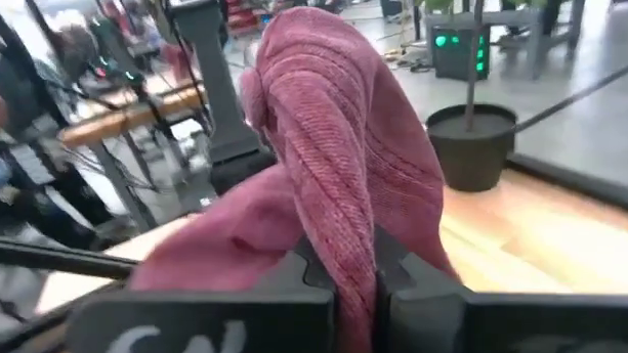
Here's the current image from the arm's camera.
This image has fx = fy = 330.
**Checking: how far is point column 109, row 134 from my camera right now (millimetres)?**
Point column 109, row 134 sits about 1325 millimetres away.

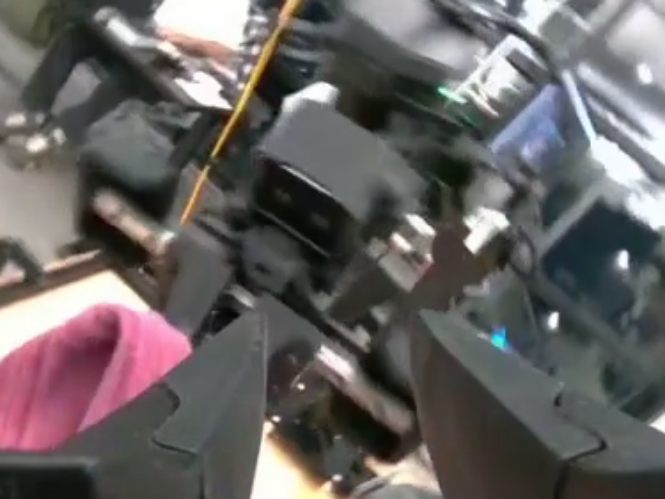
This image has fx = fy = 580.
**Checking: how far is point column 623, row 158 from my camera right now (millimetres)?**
Point column 623, row 158 sits about 3351 millimetres away.

